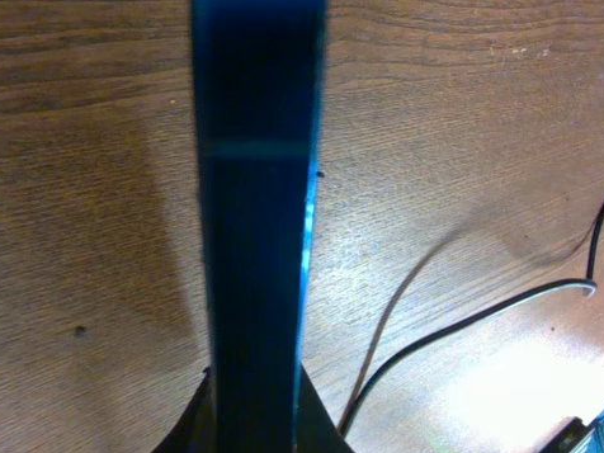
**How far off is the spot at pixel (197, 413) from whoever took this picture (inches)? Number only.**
2.7

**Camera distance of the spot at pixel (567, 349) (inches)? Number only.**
18.0

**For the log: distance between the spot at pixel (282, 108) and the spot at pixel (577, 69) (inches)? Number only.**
11.5

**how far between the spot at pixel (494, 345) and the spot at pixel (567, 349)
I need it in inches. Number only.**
7.1

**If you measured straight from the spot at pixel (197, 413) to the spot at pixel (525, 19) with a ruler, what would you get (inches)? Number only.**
9.5

